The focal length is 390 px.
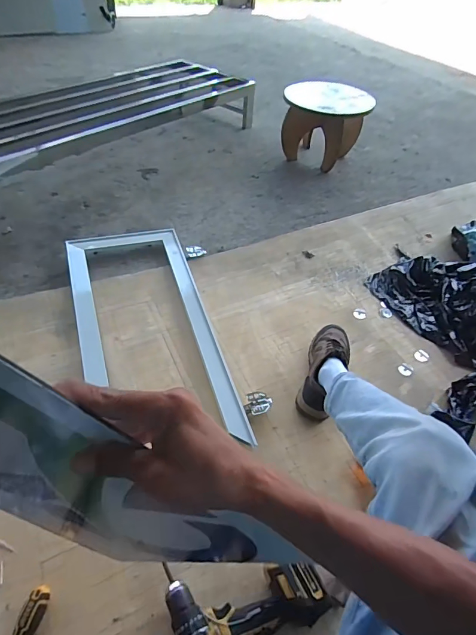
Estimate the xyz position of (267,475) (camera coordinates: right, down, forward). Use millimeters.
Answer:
(19, 106, 262)

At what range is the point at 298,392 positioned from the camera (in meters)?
0.894

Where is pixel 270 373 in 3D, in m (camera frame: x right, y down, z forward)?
(0.079, 0.136, 0.951)

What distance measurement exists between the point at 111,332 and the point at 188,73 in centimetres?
165.2

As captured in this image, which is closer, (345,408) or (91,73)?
(345,408)

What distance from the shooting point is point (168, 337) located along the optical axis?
3.299 feet

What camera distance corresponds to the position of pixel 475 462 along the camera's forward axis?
0.420m

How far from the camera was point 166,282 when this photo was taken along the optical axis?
1137mm

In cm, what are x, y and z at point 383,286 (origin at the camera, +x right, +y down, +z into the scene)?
(43.3, -9.4, 116.5)

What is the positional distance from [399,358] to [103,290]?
810 millimetres

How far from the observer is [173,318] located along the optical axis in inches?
41.25

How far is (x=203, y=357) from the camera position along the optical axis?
36.90 inches

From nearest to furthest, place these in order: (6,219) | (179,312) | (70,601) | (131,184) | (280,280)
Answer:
1. (70,601)
2. (179,312)
3. (280,280)
4. (6,219)
5. (131,184)

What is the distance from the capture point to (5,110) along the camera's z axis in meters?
1.750

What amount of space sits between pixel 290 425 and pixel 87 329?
551mm

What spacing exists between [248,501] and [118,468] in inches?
3.42

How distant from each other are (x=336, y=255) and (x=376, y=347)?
0.369 m

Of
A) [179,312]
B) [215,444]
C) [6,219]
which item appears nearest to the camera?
[215,444]

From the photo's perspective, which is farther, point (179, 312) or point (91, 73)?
point (91, 73)

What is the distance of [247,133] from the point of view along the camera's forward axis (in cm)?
187.2

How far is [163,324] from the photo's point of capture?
1.034 m

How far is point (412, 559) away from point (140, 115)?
6.924 feet
